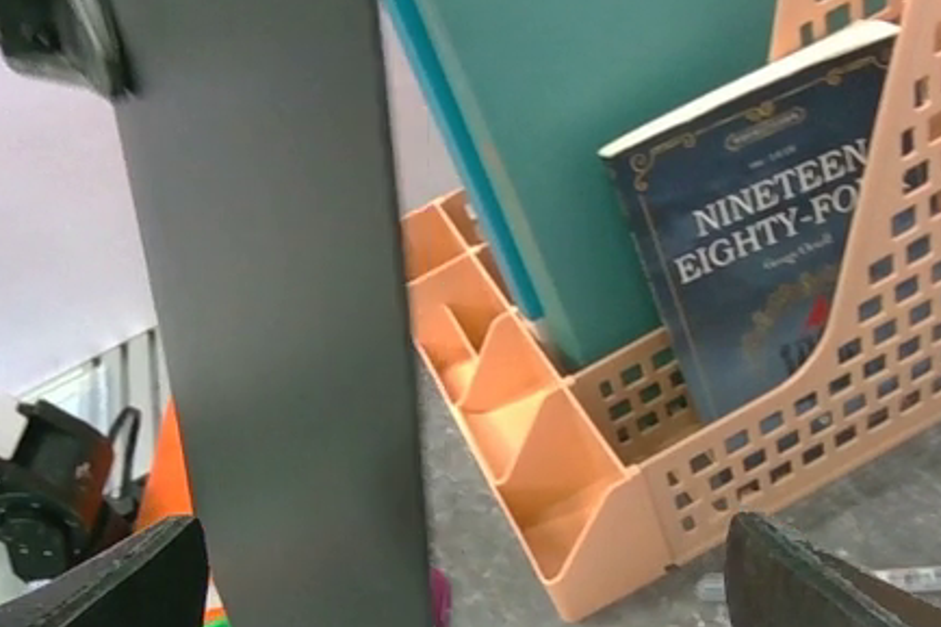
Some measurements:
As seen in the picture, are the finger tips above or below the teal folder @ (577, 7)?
The finger tips appear below the teal folder @ (577, 7) in the picture.
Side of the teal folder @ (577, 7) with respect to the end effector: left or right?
right
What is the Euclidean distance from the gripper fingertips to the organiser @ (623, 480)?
Around 328 mm, I'd say.
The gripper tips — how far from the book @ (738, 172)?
357 mm away.
